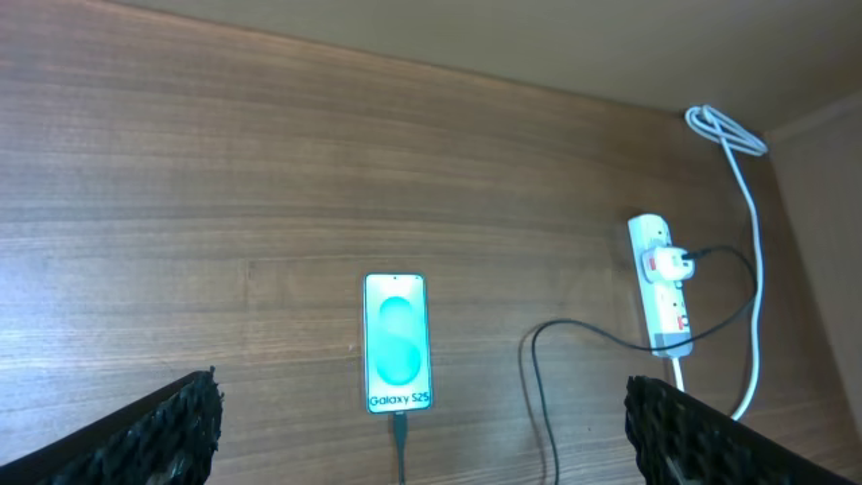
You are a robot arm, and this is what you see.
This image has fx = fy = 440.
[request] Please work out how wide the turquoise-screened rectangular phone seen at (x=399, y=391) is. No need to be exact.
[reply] 7 cm
